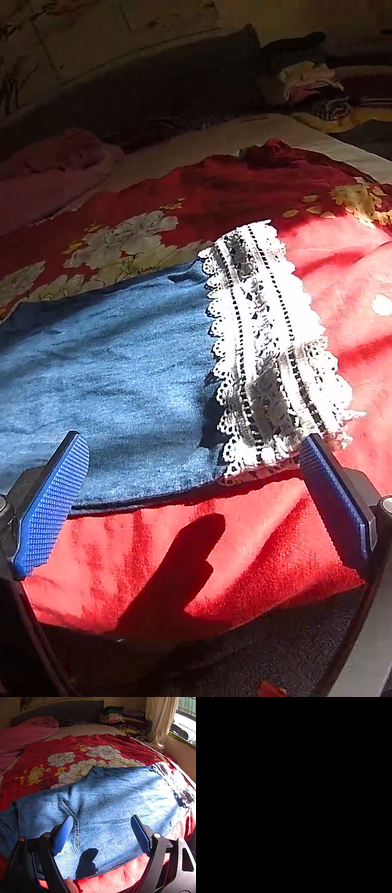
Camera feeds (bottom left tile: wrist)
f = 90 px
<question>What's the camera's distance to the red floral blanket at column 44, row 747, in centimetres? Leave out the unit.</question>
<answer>44.4</answer>
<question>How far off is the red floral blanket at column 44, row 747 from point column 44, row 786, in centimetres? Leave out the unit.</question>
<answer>39.7</answer>
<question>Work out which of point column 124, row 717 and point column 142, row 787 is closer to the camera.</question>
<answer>point column 142, row 787</answer>
